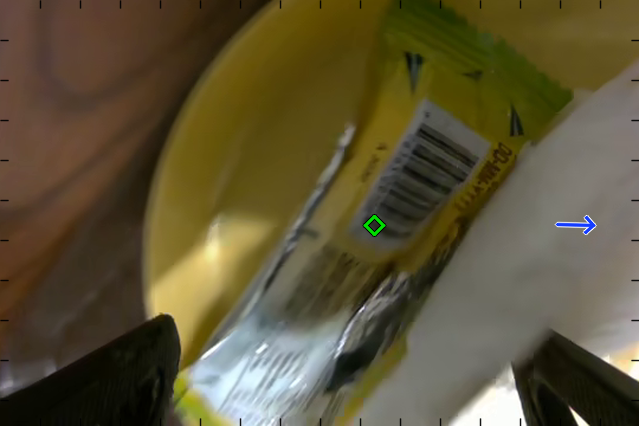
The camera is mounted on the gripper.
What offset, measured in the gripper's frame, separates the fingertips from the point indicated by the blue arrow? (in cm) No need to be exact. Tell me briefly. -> You'd move 5 cm right, 4 cm up and 0 cm back.
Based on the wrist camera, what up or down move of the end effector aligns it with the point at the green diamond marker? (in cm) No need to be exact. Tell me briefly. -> That's 3 cm up, gripper frame.
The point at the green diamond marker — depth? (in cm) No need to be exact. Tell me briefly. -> Its depth is about 9 cm.
